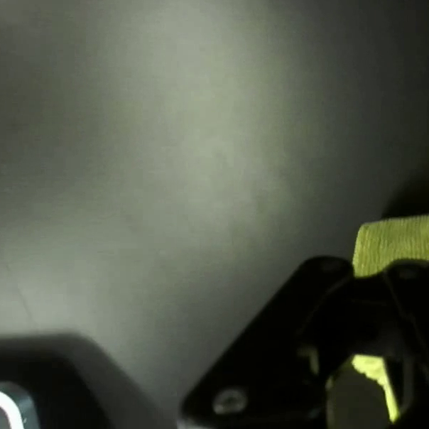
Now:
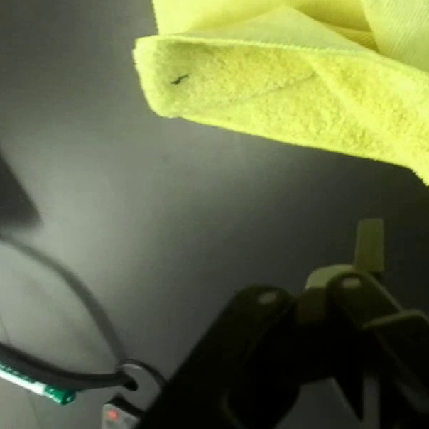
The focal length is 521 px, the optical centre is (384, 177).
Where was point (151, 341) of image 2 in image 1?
out of view
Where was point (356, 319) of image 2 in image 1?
on the gripper
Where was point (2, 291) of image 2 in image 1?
out of view
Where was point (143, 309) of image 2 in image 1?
out of view
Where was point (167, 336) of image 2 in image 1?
out of view
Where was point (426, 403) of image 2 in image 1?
on the gripper
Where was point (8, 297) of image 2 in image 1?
out of view
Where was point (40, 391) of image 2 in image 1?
out of view
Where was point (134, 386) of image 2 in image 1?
out of view
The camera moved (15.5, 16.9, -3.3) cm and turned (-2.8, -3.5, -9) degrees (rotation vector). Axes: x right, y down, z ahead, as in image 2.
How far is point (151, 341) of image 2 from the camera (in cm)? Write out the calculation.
Match in image 1: out of view, so can't triangulate
Depth ~ 48.1 cm
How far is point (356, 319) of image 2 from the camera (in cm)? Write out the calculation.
Match in image 1: it moves with the camera, so can't triangulate
Depth ~ 10.8 cm
